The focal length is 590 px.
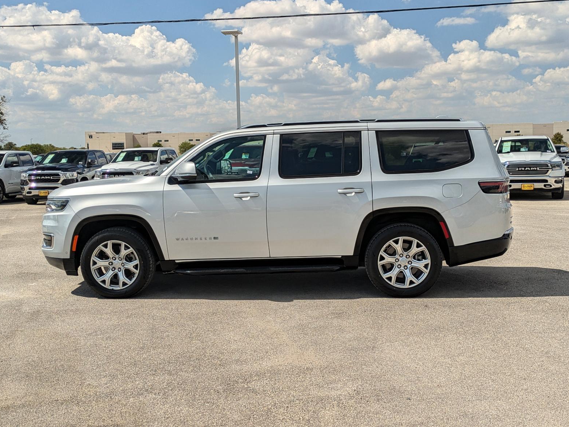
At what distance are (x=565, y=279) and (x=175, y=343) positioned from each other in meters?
4.99

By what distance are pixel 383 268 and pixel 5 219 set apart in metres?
12.2

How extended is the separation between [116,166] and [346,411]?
16177 mm

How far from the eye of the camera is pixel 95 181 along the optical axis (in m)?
7.09

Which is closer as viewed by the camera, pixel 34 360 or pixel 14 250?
pixel 34 360

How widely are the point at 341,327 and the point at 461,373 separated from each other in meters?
1.41

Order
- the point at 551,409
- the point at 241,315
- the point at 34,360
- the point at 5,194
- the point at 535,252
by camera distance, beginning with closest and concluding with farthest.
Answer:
1. the point at 551,409
2. the point at 34,360
3. the point at 241,315
4. the point at 535,252
5. the point at 5,194

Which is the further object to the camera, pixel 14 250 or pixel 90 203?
pixel 14 250

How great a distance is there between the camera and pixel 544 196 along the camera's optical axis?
1936 cm

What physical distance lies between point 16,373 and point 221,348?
161cm

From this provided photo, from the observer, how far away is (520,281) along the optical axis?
7.31m

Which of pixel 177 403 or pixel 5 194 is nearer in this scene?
pixel 177 403

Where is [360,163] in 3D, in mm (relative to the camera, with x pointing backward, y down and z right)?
(-6550, -556, 852)

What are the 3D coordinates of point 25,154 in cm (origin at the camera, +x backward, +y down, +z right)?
(-2171, -217, -960)

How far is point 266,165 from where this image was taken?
6.59 meters

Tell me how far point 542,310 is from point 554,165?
12890 mm

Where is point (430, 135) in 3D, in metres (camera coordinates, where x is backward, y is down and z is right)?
(-6.63, -0.89, 1.65)

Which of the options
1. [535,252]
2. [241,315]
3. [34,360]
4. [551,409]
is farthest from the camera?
[535,252]

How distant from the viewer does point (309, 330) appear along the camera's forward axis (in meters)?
5.47

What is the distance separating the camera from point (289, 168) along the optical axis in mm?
6570

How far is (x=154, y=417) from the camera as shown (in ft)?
12.3

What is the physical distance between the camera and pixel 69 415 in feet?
12.4

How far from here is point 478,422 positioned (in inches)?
142
